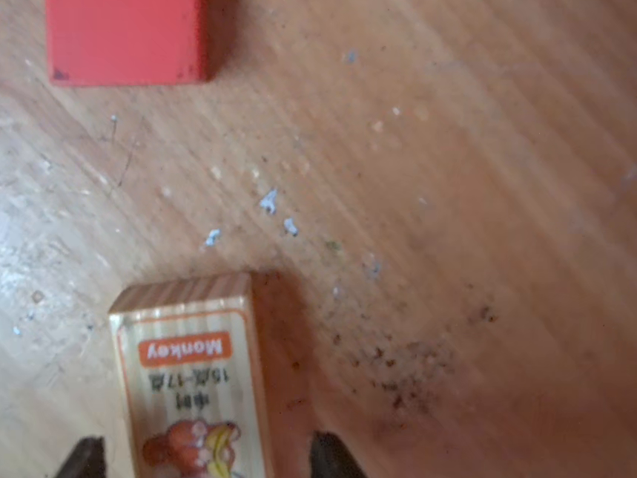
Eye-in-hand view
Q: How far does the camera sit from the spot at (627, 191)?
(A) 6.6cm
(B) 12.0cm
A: (B)
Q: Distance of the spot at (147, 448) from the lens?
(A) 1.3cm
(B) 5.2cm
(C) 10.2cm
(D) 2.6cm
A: (C)
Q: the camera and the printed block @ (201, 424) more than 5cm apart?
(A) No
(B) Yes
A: (B)
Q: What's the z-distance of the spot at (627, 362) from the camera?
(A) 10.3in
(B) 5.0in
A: (B)
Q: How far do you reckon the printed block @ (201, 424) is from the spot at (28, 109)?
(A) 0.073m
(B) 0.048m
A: (A)
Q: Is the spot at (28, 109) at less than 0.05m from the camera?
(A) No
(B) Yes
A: (A)
